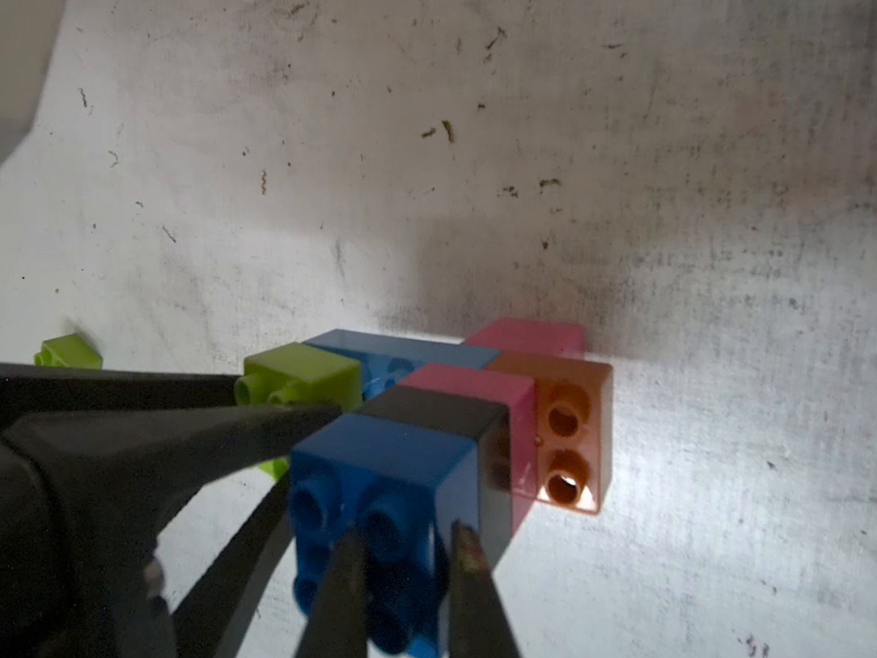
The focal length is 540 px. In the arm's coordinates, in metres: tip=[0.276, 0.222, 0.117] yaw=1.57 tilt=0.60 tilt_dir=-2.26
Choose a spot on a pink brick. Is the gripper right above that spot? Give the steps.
Pink brick: pixel (523, 333)
Spot straight below the gripper: (413, 566)
Error right in the picture ≈ -0.011 m, after correcting for the viewing angle (in raw pixels, the point is right of the landing spot)
Error up in the picture ≈ 0.017 m
Picture right, in the arm's axes = (cos(yaw), sin(yaw)) = (cos(1.57), sin(1.57)) = (0.001, 1.000)
Picture up, in the arm's axes = (-sin(yaw), cos(yaw)) = (-1.000, 0.001)
Move = error right × picture right + error up × picture up = -0.011 × (0.001, 1.000) + 0.017 × (-1.000, 0.001) = (-0.017, -0.011) m
New position = tip + move = (0.276, 0.222) + (-0.017, -0.011) = (0.259, 0.211) m
Length of the move = √((-0.017)² + (-0.011)²) = 0.02025 m
Lined up (within 0.02 m)? 0.02025 ≥ 0.02, so no
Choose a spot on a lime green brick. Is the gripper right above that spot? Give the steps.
Lime green brick: pixel (292, 373)
Spot straight below the gripper: (413, 566)
Error right in the picture ≈ -0.067 m
Error up in the picture ≈ 0.010 m
Picture right, in the arm's axes = (cos(yaw), sin(yaw)) = (cos(1.57), sin(1.57)) = (0.001, 1.000)
Picture up, in the arm's axes = (-sin(yaw), cos(yaw)) = (-1.000, 0.001)
Move = error right × picture right + error up × picture up = -0.067 × (0.001, 1.000) + 0.010 × (-1.000, 0.001) = (-0.010, -0.067) m
New position = tip + move = (0.276, 0.222) + (-0.010, -0.067) = (0.266, 0.155) m
Length of the move = √((-0.010)² + (-0.067)²) = 0.068 m
Lined up (within 0.02 m)? 0.068 ≥ 0.02, so no
